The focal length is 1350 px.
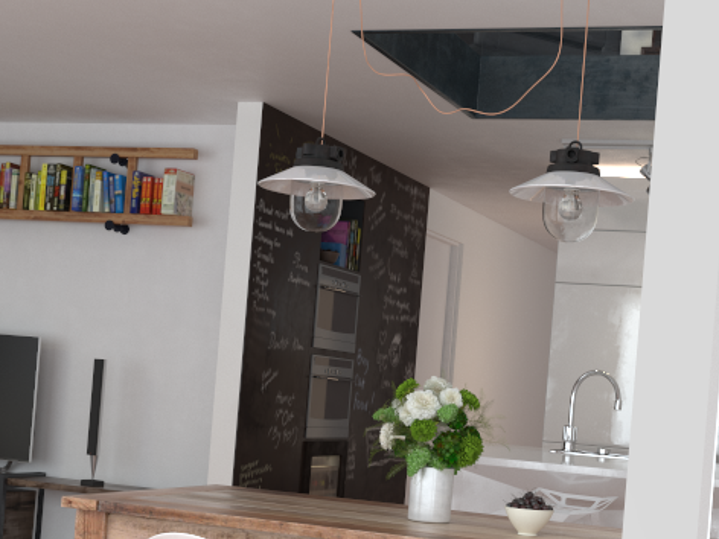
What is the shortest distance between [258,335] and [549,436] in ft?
6.13

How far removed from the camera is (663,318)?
156 centimetres

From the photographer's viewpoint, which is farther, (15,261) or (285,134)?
(15,261)

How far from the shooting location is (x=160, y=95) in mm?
6920

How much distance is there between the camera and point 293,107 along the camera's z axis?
272 inches

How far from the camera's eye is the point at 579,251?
7694 millimetres

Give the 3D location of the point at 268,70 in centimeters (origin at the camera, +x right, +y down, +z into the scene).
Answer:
(-40, -88, 617)

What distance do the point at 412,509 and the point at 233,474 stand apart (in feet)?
9.10

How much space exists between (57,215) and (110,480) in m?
1.51

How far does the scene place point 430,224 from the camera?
9171 millimetres

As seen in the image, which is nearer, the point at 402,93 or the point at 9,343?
the point at 402,93

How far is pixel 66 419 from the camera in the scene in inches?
305

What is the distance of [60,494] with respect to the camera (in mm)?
7697

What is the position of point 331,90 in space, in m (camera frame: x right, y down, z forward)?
(-0.13, -0.83, 6.45)

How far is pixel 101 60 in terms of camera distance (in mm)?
6276

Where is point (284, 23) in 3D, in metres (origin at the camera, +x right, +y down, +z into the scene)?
(-0.29, -0.94, 5.35)

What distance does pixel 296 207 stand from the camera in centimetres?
430

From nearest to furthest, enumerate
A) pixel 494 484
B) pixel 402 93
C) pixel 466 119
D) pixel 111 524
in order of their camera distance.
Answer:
pixel 111 524
pixel 494 484
pixel 402 93
pixel 466 119

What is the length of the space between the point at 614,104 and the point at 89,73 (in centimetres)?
249

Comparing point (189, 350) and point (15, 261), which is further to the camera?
point (15, 261)

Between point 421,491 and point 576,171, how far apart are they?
3.47ft

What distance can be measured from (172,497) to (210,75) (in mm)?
2657

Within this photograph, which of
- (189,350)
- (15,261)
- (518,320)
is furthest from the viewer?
(518,320)
